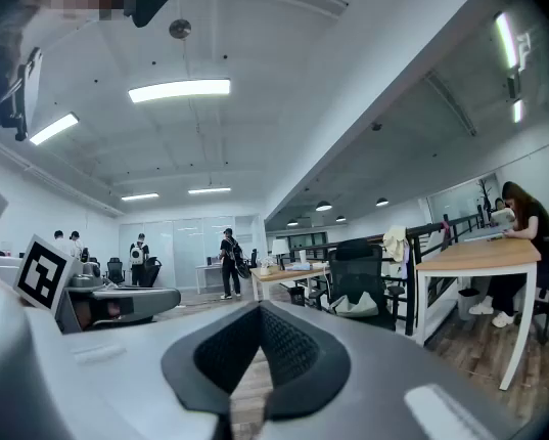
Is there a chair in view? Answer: Yes.
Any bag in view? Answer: Yes.
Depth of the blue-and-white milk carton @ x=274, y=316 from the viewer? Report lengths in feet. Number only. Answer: Not in this picture.
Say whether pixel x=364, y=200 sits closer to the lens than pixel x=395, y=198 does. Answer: No.
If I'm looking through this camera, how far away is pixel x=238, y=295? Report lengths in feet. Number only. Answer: 11.3
